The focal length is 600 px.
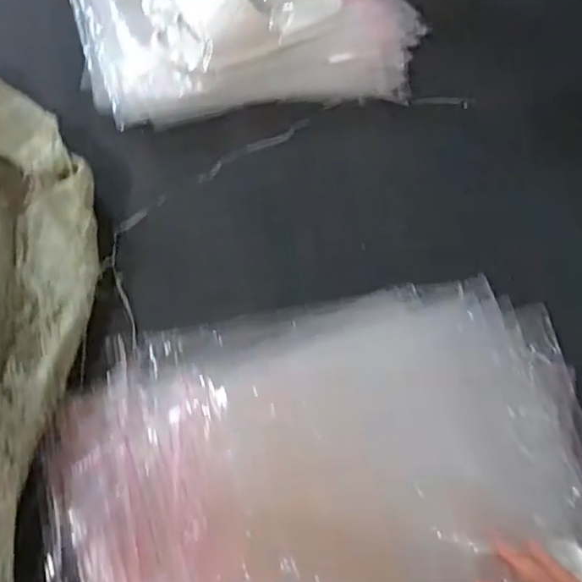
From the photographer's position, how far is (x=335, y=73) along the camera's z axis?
783 mm

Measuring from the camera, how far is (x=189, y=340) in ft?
2.05

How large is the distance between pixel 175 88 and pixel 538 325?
496 mm

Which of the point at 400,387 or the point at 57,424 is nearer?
the point at 57,424

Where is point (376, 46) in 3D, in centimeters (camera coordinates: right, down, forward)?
(12.1, -34.3, 80.3)

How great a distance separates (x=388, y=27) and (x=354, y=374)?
48.5 centimetres

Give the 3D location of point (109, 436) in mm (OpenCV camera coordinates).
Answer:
(-172, 130, 589)

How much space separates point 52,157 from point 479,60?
811mm

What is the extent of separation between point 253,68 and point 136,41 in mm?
161

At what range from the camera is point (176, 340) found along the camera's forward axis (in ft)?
2.04

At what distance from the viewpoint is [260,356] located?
2.061 feet

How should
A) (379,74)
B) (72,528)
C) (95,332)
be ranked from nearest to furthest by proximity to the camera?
(72,528) < (95,332) < (379,74)

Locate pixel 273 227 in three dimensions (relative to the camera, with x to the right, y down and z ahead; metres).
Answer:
(-0.023, -0.080, 0.730)

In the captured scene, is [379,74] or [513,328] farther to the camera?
[379,74]

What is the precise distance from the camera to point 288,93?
30.54 inches

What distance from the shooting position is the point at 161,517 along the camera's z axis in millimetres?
574

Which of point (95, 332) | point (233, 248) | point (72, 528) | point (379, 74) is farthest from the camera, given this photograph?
point (379, 74)

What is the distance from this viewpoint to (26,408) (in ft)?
1.89

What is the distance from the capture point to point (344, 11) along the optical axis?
2.622ft

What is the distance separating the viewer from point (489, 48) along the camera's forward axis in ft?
3.50

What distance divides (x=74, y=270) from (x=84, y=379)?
11.3cm

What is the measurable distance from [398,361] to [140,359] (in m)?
0.27

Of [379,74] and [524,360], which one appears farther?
[379,74]
